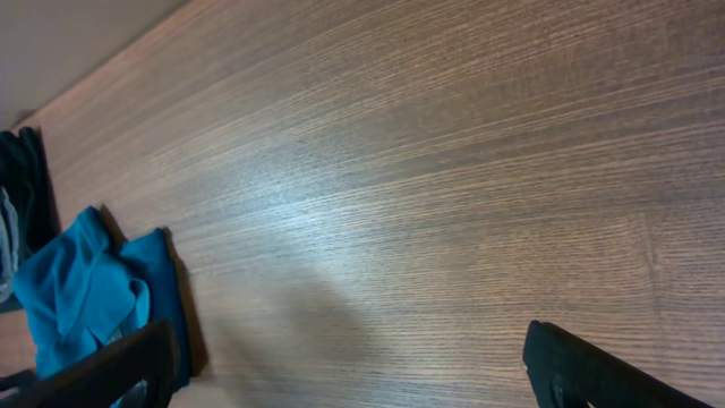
what sideways move puts the gripper in line with the cloth at pixel 94,289? A rough figure will do. Tell me briefly. Close to 30 cm left.
So how far away from us is the cloth at pixel 94,289 in this picture? A rough figure will do. Tell me briefly. 41 cm from the camera.
